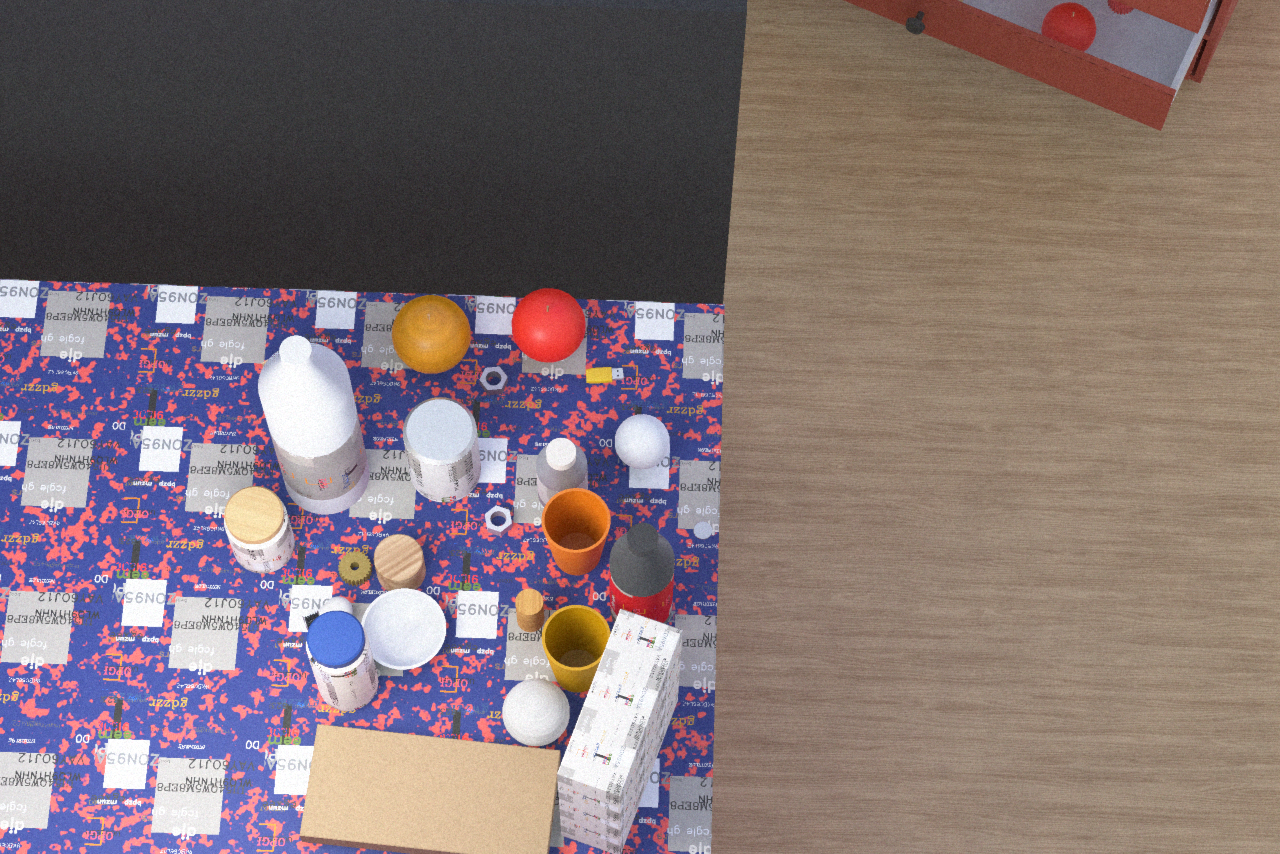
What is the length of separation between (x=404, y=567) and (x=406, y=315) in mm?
269

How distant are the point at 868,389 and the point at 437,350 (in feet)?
3.497

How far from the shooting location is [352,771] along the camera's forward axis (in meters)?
2.759

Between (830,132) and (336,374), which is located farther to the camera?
(830,132)

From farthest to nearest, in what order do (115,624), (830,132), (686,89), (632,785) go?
(830,132) → (686,89) → (115,624) → (632,785)

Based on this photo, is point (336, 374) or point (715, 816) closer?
point (336, 374)

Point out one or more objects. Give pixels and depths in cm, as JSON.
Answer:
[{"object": "box", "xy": [428, 794], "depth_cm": 275.0}, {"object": "ball", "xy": [536, 712], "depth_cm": 274.2}]

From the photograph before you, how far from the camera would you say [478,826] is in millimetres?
2738

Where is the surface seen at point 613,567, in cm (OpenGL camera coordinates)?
(-2.6, -13.6, -271.8)

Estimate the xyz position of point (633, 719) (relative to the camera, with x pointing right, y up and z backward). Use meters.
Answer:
(-0.006, -0.269, -2.580)

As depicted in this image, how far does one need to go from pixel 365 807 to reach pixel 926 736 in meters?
1.096

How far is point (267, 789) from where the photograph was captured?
2777 millimetres

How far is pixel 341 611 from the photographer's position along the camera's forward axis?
2.696m

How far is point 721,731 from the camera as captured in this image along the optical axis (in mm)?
3635

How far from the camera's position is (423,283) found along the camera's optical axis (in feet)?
11.502

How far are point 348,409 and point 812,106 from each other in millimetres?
1456

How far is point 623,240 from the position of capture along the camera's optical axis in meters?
3.377

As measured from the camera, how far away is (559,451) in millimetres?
2802
